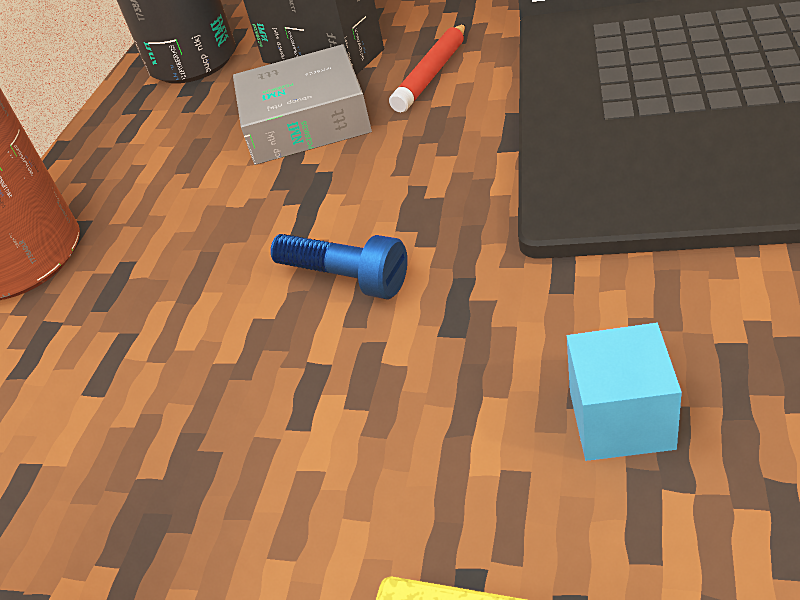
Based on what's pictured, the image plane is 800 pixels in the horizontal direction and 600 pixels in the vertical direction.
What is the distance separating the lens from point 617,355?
1.053 feet

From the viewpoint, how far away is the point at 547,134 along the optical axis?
47.3 cm

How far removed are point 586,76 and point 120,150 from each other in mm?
311

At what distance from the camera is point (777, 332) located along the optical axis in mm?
360

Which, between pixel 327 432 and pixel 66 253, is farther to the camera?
pixel 66 253

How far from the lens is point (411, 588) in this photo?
27.5 centimetres

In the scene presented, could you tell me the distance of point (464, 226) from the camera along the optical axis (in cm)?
44.7

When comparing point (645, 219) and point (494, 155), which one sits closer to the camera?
point (645, 219)

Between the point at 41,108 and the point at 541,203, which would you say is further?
the point at 41,108

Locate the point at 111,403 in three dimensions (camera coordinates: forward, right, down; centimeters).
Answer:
(40.0, -13.8, 4.9)

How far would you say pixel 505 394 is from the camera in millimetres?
362

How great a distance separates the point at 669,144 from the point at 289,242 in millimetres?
208

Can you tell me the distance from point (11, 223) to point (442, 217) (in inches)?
9.03

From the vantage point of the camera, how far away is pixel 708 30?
0.520 meters

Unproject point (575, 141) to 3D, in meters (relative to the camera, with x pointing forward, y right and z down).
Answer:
(0.464, 0.097, -0.088)

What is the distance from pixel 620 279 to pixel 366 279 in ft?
0.397

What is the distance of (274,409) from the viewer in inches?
14.94
